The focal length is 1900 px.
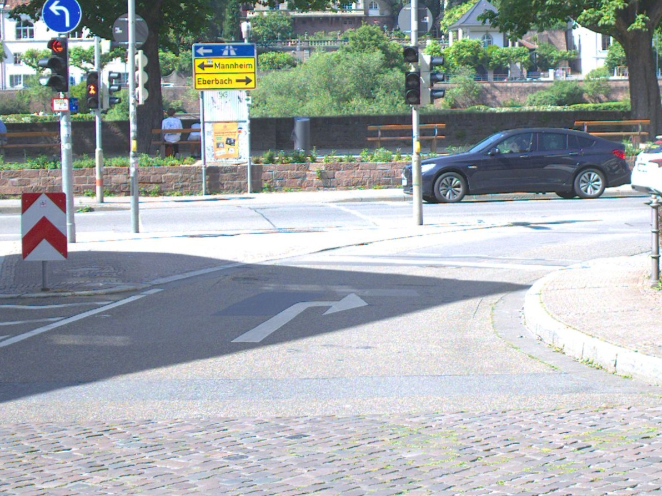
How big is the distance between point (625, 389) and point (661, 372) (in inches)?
33.5

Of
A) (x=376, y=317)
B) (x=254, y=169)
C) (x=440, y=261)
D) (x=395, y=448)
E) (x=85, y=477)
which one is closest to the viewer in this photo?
(x=85, y=477)

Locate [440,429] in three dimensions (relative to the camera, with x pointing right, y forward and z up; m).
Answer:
(0.61, 10.60, -1.01)

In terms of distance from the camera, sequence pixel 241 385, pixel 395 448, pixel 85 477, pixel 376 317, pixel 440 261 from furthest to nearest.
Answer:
pixel 440 261, pixel 376 317, pixel 241 385, pixel 395 448, pixel 85 477

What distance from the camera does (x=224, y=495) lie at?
874cm

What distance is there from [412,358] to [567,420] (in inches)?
140

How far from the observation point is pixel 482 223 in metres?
31.8

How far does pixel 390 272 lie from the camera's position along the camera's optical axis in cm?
2358

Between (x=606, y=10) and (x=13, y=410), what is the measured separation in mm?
39488

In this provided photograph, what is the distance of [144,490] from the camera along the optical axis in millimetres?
8919

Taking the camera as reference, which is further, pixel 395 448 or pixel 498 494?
pixel 395 448

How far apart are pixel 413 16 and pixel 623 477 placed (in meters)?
24.2

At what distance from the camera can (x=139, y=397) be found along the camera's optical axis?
488 inches

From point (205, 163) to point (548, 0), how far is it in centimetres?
1274

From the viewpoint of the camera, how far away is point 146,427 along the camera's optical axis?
11085 mm

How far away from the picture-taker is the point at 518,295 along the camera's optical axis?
20.3 metres

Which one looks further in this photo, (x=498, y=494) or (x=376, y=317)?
(x=376, y=317)

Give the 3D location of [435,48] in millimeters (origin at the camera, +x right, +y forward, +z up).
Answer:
(1775, 32374, 3382)

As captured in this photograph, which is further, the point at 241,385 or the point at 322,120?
the point at 322,120

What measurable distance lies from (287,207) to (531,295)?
16954 millimetres

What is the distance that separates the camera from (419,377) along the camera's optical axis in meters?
13.3

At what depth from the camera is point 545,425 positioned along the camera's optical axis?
35.5ft

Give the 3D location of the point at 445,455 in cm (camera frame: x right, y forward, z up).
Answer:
(59, 980, -106)
